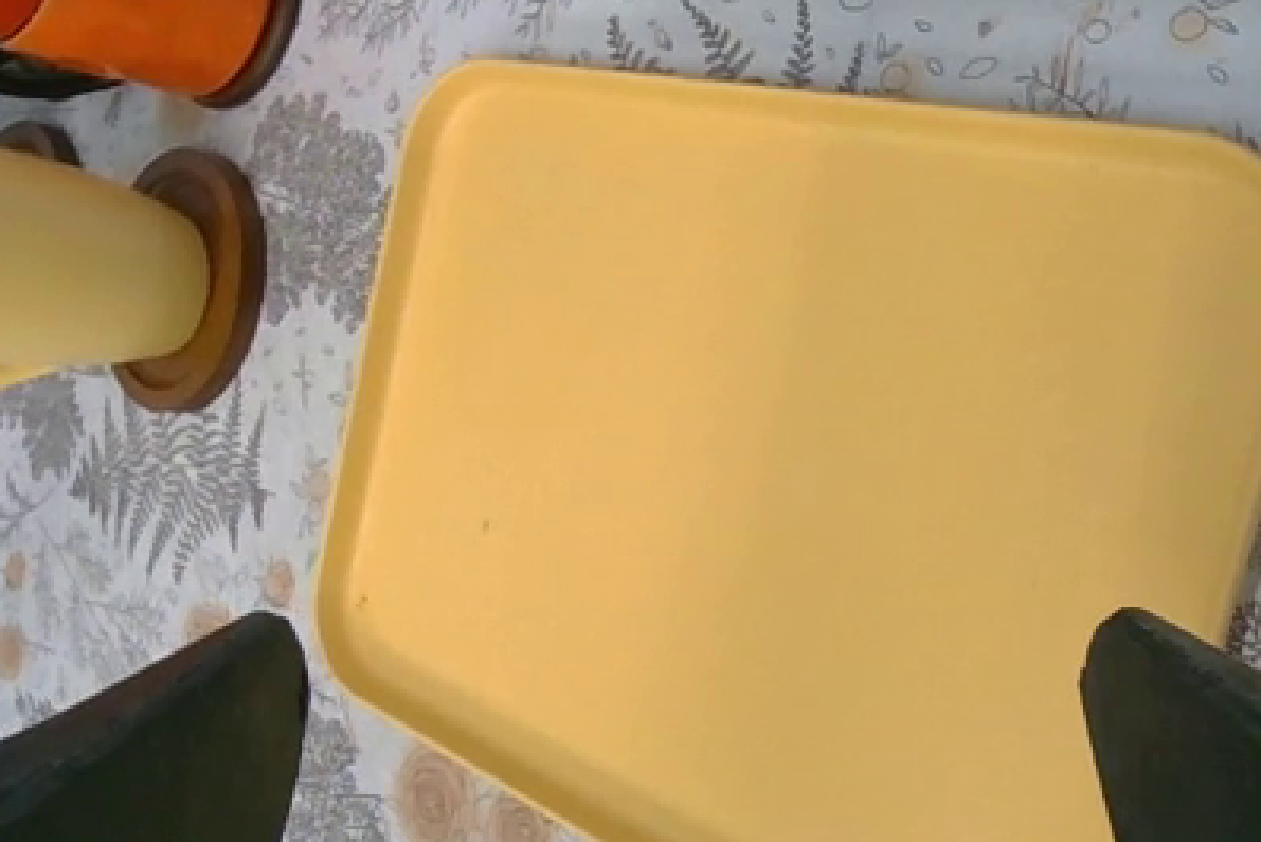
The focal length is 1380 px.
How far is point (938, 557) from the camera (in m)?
0.348
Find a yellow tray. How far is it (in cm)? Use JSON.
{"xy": [833, 360], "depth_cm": 37.1}
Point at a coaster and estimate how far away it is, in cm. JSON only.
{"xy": [198, 182], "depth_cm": 56.0}
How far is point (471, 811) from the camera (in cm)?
45.6
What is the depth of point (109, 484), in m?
0.613
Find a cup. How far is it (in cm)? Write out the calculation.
Position in the image: (39, 271)
Edges: (38, 157), (38, 376)
Span in the image = 376 - 157 = 219 px
Physical span ≈ 8.2 cm
Depth = focal length * physical span / span in the image = 1380 * 8.2 / 219 = 51.7 cm
